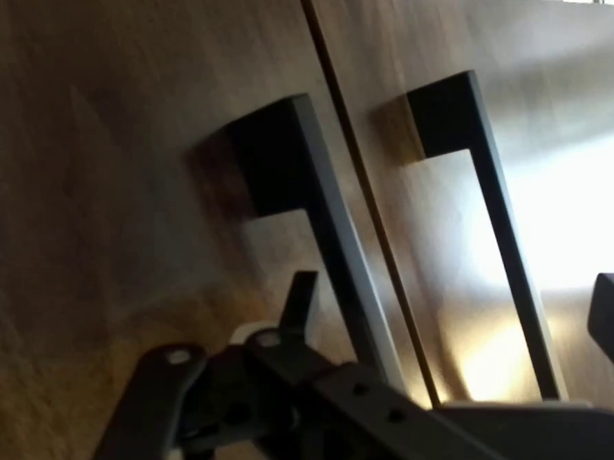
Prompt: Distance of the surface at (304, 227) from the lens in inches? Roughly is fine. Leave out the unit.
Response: 7

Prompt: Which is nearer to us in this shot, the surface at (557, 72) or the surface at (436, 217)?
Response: surface at (436, 217)

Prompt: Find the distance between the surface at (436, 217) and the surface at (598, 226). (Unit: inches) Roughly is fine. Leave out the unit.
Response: 9

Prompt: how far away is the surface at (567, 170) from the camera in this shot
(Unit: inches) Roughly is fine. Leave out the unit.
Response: 14

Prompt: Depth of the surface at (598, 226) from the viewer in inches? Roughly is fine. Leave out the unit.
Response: 16

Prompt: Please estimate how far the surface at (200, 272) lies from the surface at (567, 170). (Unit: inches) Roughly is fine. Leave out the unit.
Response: 12

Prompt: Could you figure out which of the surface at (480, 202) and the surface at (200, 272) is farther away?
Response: surface at (480, 202)

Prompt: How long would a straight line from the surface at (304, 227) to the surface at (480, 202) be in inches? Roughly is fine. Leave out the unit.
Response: 5

